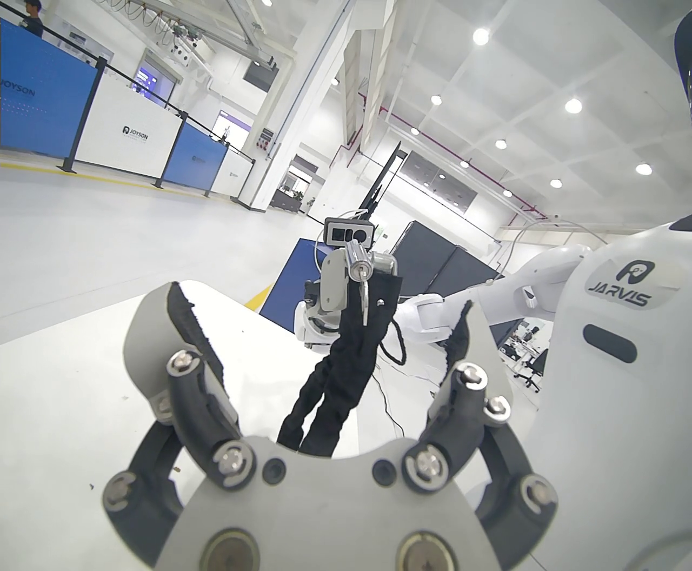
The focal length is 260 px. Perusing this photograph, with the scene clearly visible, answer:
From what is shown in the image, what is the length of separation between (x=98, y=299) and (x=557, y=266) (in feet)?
6.165

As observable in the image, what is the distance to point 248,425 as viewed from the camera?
445mm

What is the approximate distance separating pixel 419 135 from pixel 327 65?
3263 mm

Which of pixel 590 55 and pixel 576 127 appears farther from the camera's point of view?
pixel 576 127

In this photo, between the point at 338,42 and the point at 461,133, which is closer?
the point at 338,42

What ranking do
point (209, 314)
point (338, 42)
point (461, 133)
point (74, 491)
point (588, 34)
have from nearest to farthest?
point (74, 491) → point (209, 314) → point (588, 34) → point (338, 42) → point (461, 133)

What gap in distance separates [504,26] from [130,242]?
4.849 m

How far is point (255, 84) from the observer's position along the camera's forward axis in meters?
5.360

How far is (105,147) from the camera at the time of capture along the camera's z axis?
2787mm

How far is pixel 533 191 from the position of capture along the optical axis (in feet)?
18.335

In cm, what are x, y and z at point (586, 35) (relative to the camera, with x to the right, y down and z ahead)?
(275.1, -273.3, 233.4)

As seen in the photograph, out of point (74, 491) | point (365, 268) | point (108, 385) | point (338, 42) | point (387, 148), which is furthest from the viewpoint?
point (387, 148)

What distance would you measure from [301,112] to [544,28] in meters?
3.658

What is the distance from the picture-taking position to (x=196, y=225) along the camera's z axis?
326.2cm

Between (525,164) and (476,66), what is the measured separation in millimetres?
2293

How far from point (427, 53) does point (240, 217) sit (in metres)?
4.331

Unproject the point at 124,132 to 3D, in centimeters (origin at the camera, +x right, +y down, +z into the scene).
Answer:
(-243.3, -185.8, 286.9)

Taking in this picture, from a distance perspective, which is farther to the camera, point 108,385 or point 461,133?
point 461,133

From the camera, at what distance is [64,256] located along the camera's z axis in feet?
4.764

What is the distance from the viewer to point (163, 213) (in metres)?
2.972

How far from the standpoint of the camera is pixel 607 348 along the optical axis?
0.848ft

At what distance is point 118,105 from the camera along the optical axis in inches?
103.75

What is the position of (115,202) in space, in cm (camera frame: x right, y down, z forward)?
(-217.9, -88.6, 250.9)
